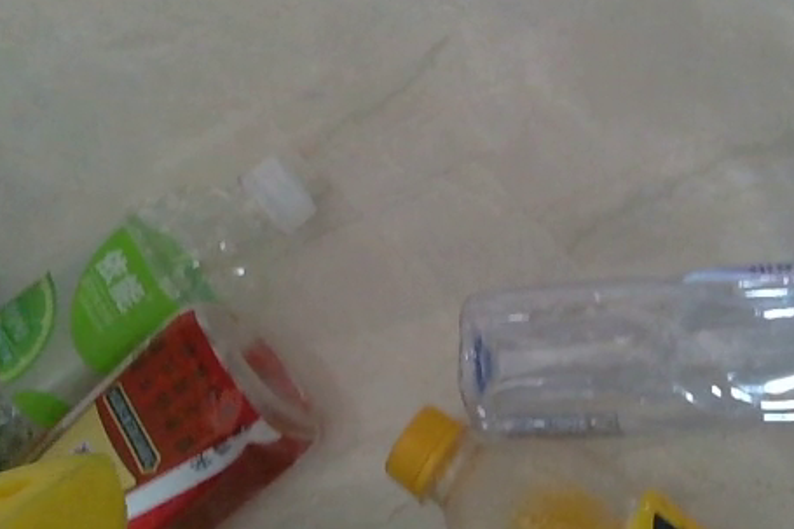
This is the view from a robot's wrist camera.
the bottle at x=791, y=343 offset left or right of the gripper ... 11 centimeters right
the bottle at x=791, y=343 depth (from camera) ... 23 centimeters
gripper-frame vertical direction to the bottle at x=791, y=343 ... down
